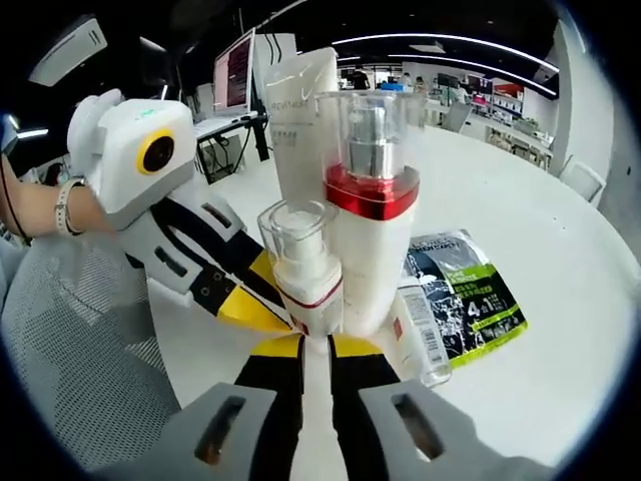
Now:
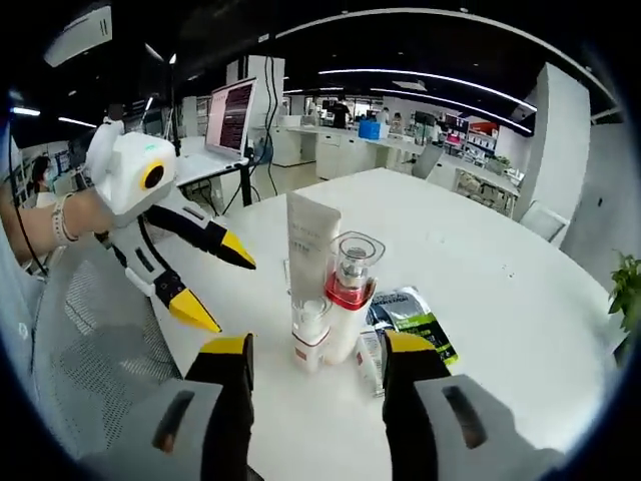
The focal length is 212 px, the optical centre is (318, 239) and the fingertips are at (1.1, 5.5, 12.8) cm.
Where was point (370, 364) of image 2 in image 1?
[415, 337]
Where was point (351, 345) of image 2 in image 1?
[385, 302]
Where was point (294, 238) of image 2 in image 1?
[278, 126]
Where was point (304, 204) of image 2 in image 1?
[284, 67]
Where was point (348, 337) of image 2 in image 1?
[379, 279]
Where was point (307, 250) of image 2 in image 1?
[295, 134]
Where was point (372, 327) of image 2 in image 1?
[415, 279]
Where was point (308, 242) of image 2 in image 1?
[294, 120]
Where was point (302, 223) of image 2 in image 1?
[285, 97]
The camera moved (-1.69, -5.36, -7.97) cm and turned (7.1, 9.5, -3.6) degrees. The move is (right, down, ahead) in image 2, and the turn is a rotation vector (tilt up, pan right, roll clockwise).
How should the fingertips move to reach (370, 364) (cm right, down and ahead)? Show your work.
Same point in image 1: (415, 337)
Lens distortion: too large to triangulate
Depth by eye ~ 20.4 cm
Right of the camera ~ 5.9 cm
Down from the camera ~ 14.0 cm
From the fingertips = (right, down, depth) - fingertips = (5.9, 14.0, 20.4) - (1.1, 5.5, 12.8) = (4.8, 8.5, 7.6) cm
Between the fingers? no
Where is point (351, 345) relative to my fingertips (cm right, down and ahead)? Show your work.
Same point in image 1: (385, 302)
Lens distortion: too large to triangulate
Depth by eye ~ 20.9 cm
Right of the camera ~ 3.6 cm
Down from the camera ~ 11.5 cm
From the fingertips = (right, down, depth) - fingertips = (3.6, 11.5, 20.9) - (1.1, 5.5, 12.8) = (2.5, 6.0, 8.1) cm
Between the fingers? no
